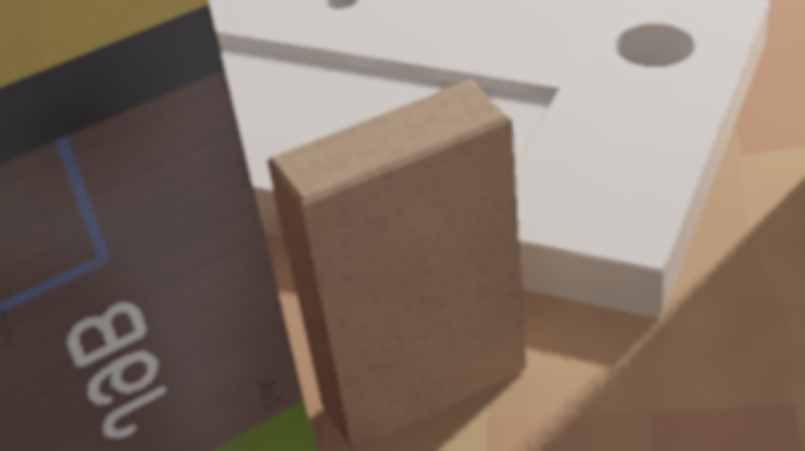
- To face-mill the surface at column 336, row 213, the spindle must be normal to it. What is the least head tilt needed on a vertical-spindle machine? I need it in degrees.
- 90 degrees.
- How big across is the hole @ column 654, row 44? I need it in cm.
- 2 cm.
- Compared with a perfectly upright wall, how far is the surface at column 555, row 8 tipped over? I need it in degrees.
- 90 degrees.
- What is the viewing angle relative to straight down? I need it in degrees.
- 49 degrees.
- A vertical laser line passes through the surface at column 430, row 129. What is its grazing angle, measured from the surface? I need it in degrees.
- 90 degrees.
